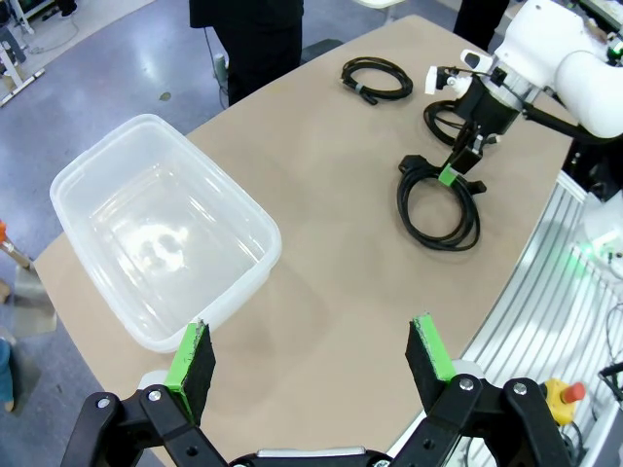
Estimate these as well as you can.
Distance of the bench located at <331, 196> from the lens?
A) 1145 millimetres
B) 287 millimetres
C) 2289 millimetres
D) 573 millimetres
D
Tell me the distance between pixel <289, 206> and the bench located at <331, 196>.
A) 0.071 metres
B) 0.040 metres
A
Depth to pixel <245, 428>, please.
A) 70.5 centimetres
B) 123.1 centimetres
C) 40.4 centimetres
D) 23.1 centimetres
C
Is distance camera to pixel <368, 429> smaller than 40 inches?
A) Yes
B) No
A
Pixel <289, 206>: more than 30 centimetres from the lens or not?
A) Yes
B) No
A
